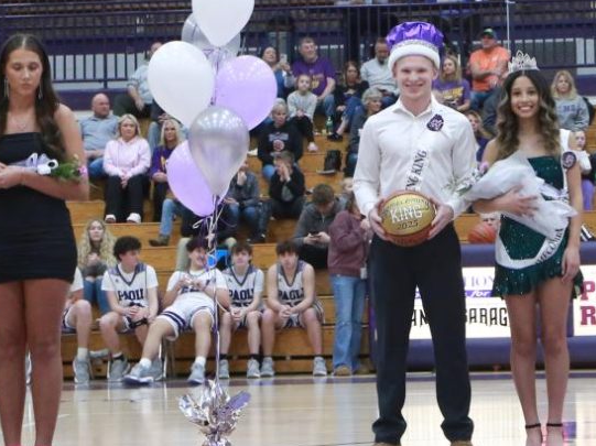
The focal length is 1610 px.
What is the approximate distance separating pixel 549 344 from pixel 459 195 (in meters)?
0.74

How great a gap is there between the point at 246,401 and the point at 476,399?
467cm

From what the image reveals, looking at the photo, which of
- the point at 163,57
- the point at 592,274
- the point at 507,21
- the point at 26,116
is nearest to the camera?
the point at 26,116

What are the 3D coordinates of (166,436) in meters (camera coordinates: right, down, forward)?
(-0.72, 1.18, 9.01)

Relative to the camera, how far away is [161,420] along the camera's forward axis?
10.3 metres

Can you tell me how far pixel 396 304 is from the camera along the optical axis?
7039mm

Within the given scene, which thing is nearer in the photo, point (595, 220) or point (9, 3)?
point (595, 220)

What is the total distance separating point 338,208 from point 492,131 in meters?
2.02

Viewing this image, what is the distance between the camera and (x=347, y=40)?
2012 cm

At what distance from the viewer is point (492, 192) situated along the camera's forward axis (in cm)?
673

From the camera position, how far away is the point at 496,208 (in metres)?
6.75

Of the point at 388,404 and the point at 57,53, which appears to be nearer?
the point at 388,404

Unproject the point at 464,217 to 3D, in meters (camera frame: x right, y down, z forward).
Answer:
(1.71, -0.06, 16.50)

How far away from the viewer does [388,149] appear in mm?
7014

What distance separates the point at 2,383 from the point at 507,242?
84.3 inches

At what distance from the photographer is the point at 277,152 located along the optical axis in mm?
17317

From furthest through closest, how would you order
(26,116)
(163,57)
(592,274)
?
(592,274) → (163,57) → (26,116)

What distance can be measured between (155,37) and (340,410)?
10653 mm

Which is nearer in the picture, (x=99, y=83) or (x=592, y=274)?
(x=592, y=274)

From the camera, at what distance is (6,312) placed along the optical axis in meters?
6.34

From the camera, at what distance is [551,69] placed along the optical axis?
1977 cm

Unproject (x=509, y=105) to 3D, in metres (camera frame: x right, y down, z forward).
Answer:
(0.90, -0.50, 6.86)

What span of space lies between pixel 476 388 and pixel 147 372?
3.41 m
